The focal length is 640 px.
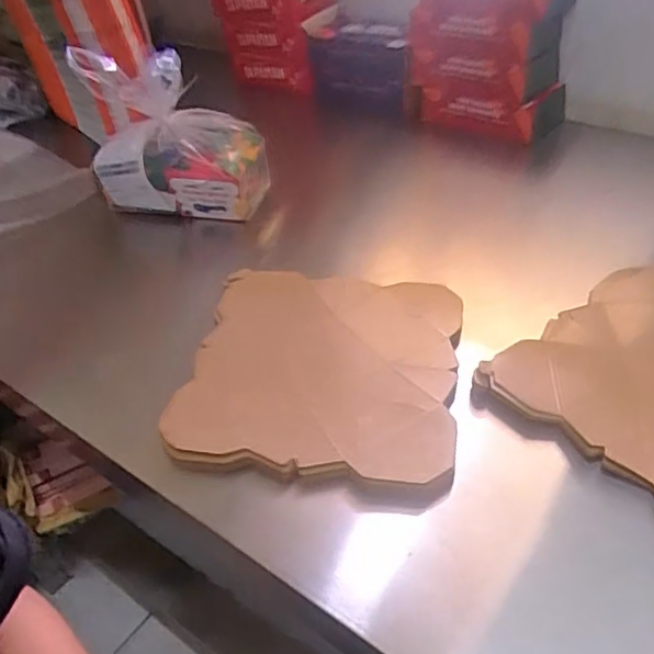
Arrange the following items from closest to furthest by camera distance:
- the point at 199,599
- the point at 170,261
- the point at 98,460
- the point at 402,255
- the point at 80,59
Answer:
the point at 98,460 → the point at 80,59 → the point at 170,261 → the point at 199,599 → the point at 402,255

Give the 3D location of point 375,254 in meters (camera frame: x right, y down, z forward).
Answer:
(0.096, -0.143, 1.249)

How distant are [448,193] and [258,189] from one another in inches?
16.43

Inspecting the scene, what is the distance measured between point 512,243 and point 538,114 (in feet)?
0.915

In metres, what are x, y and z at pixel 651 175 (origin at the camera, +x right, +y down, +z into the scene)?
(0.484, -0.227, 0.947)

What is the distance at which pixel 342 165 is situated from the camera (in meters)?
1.163

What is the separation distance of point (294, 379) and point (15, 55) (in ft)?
3.464

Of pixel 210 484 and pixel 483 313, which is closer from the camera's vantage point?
pixel 210 484

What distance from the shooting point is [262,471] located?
50.8 cm

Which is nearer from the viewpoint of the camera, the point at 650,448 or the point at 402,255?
the point at 650,448

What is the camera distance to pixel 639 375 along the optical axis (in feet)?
1.784

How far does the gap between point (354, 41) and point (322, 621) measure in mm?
840

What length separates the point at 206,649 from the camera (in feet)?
3.430

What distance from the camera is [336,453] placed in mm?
492

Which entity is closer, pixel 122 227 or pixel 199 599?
pixel 122 227

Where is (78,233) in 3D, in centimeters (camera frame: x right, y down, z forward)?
(-34.9, -13.2, 89.2)

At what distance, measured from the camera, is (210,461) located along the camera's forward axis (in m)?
0.517

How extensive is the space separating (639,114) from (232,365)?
2.254 ft

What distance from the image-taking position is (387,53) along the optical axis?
3.189 ft

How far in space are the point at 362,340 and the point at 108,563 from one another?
845 millimetres

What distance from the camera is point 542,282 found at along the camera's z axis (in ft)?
3.780

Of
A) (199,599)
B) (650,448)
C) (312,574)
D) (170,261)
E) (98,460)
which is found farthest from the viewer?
(199,599)

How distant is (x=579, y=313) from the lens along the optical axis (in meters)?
0.617
